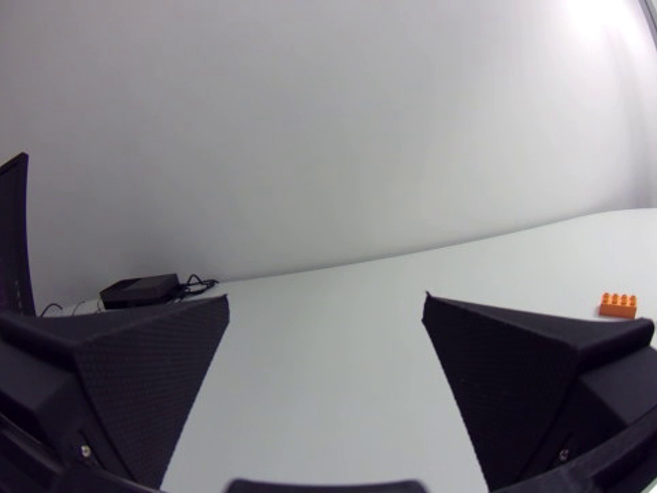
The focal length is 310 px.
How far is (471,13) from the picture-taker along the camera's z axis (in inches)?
23.69

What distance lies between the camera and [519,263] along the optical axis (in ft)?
1.840

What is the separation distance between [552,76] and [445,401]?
910mm

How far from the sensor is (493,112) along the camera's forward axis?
2.237 ft

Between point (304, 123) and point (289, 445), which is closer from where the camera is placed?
point (289, 445)

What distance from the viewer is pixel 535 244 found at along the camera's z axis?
2.063ft

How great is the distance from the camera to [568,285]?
41.4 centimetres

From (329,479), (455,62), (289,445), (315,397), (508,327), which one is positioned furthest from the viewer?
(455,62)

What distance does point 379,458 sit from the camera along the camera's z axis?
233mm

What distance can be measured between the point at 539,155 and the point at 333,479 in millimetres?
889

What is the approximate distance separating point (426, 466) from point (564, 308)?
32.0cm

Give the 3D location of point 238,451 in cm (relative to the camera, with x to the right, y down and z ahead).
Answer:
(-9.1, 21.4, 26.2)

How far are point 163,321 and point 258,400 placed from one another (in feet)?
1.068

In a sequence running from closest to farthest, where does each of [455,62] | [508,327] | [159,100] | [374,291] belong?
[508,327]
[374,291]
[455,62]
[159,100]

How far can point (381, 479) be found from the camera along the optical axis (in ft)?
0.684

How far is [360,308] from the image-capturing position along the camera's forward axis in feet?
1.799

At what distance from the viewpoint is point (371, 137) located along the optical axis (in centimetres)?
72.2

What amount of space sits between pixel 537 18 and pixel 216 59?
953 mm

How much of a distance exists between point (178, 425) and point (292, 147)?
730 mm

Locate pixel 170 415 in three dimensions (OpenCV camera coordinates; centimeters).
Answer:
(-4.3, 4.8, 6.9)

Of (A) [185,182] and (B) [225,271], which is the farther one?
(B) [225,271]

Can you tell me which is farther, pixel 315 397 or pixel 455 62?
pixel 455 62

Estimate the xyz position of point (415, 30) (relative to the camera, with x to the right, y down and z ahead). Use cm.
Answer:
(22.7, -54.5, 63.3)
